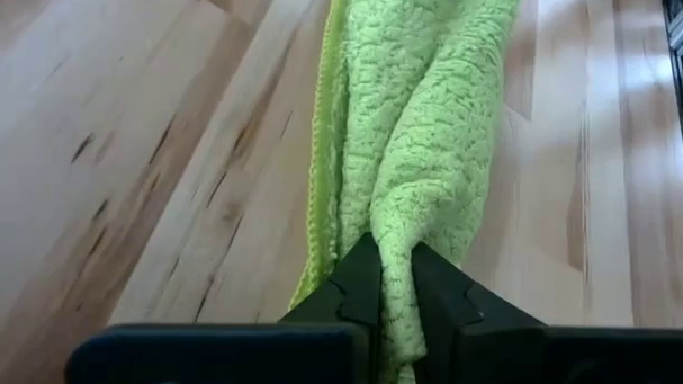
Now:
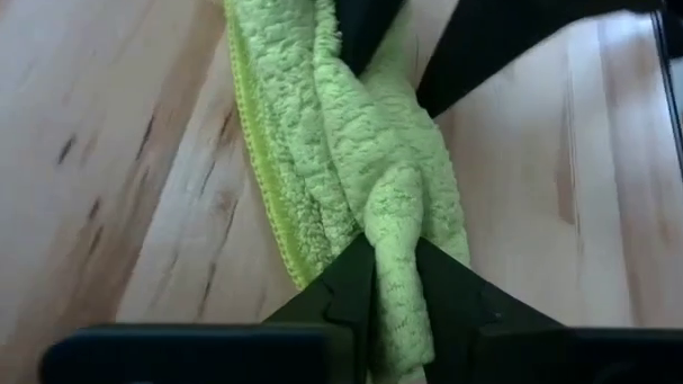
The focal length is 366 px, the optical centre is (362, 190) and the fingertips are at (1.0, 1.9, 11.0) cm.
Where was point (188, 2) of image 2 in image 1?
[219, 17]
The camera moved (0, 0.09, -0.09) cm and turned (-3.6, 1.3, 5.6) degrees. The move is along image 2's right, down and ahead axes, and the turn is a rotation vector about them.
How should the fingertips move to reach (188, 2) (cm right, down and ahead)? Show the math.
In image 1: (219, 17)
Lens distortion: small
With the camera's turn undone = (219, 17) rotated by (3.6, -1.3, -5.6) degrees = (187, 2)
Parallax in x = 187 - 188 = -1 px, too small to triangulate
Depth by eye ≈ 10.1 cm
Right of the camera = (x - centre x) * depth / focal length = (188 - 362) * 10.1 / 366 = -4.8 cm
Down from the camera = (y - centre y) * depth / focal length = (2 - 190) * 10.1 / 366 = -5.2 cm
Offset = (right, down, depth) - fingertips = (-4.8, -5.2, 10.1) - (1.0, 1.9, 11.0) = (-5.8, -7.1, -0.9) cm
If I closed now, would that point be between the fingertips? no
